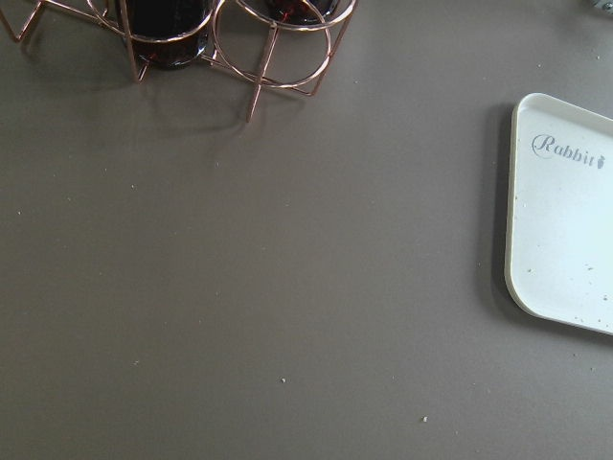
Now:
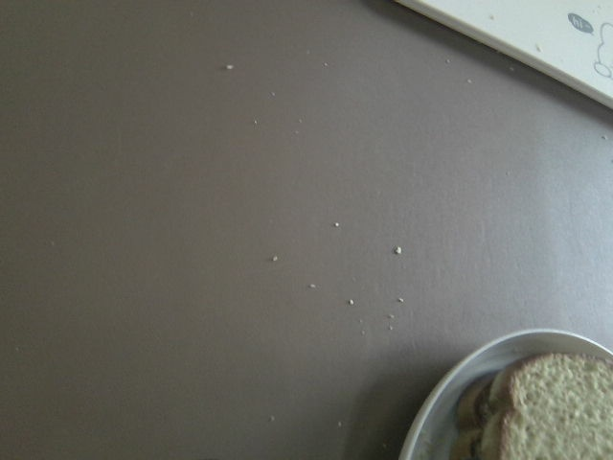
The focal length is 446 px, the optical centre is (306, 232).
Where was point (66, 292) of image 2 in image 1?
out of view
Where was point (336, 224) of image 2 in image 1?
out of view
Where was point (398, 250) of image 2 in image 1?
out of view
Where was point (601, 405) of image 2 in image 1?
out of view
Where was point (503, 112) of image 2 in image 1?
out of view
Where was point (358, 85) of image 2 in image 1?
[515, 410]
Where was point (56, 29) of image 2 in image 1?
[315, 432]
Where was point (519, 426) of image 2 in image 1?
out of view
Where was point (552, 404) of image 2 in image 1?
out of view
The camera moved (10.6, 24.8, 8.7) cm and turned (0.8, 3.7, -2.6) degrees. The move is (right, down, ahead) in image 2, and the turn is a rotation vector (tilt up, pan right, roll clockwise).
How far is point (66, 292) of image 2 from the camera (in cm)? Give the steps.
Match in image 1: out of view, so can't triangulate
Depth by eye ≈ 19.6 cm
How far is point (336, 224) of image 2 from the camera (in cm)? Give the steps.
Match in image 1: out of view, so can't triangulate
Depth by eye ≈ 24.9 cm
